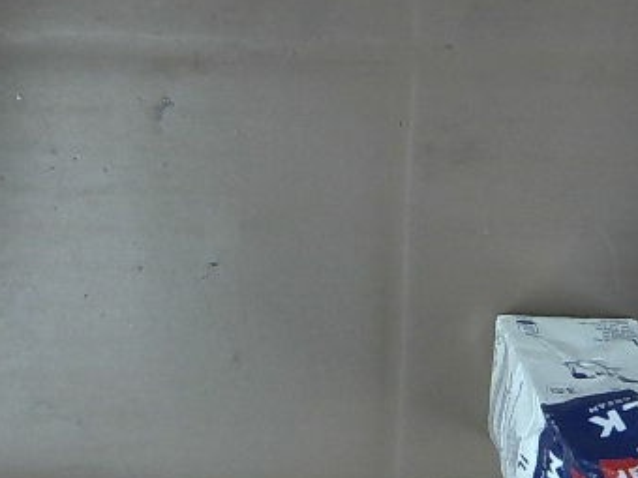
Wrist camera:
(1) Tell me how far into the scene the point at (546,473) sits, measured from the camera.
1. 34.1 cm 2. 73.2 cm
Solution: 1. 34.1 cm
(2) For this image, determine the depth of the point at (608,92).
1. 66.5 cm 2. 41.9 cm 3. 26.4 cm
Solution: 2. 41.9 cm
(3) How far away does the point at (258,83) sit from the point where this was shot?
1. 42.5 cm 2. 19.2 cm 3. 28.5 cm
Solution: 1. 42.5 cm
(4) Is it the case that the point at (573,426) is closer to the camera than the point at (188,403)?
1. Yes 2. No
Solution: 1. Yes
